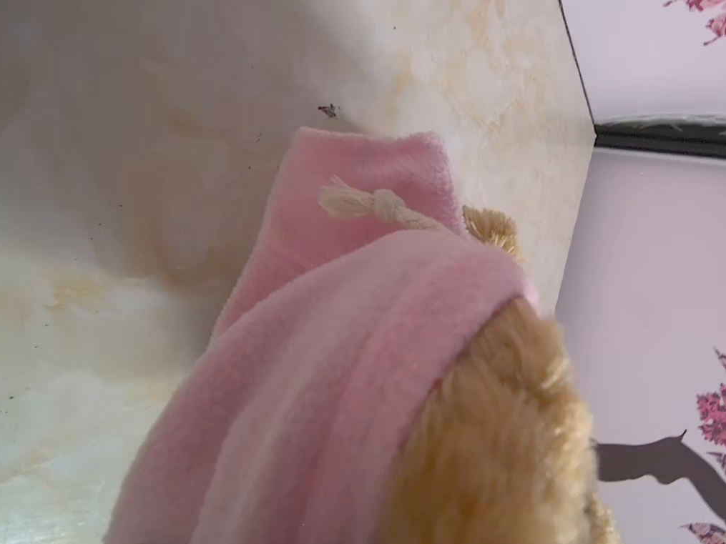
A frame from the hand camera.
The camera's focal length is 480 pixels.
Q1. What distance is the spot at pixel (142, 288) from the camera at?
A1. 22.1 cm

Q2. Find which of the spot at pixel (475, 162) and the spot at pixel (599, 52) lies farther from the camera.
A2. the spot at pixel (599, 52)

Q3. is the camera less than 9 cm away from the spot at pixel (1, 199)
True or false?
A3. false

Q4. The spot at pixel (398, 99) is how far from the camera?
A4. 32.4 cm

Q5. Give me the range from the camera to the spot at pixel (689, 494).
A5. 61.6 cm

